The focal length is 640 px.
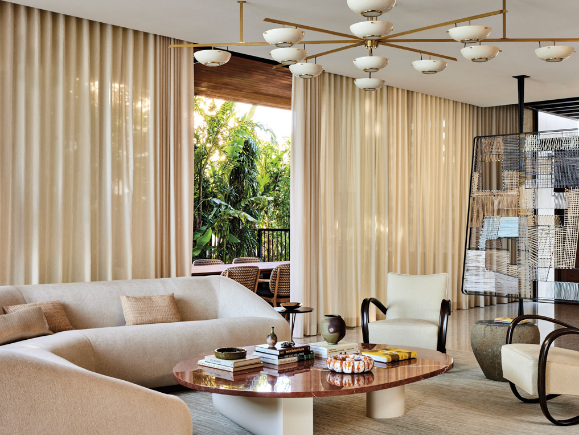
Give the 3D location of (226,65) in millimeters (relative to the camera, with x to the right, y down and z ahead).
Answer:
(-676, -1648, 7010)

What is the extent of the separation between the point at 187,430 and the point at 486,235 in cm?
501

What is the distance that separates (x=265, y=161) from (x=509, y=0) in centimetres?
756

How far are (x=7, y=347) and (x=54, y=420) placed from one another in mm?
1702

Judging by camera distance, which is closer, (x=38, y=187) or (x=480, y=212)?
(x=38, y=187)

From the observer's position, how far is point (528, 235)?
6574mm

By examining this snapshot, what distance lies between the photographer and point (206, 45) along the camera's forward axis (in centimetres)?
448

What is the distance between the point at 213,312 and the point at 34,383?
3168mm

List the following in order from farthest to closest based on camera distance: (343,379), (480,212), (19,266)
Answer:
(480,212), (19,266), (343,379)

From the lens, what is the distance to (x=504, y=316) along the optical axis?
27.3 ft

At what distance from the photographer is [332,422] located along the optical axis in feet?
12.7

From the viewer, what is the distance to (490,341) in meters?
4.90

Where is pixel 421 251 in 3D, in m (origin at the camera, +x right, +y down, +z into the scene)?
(1.79, 0.45, 8.60)

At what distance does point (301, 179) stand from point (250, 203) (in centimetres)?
465

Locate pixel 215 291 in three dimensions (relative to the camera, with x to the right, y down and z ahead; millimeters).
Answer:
(-638, 640, 5557)

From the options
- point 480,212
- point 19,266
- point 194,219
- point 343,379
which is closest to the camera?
point 343,379

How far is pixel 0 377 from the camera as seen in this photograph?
2264 mm

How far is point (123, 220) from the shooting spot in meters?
5.58

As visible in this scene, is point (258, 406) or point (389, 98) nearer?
point (258, 406)

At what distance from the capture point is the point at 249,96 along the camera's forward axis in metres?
7.88

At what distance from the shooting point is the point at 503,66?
6758 millimetres

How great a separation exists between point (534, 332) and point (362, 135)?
3.57m

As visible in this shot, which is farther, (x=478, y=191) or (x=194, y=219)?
(x=194, y=219)
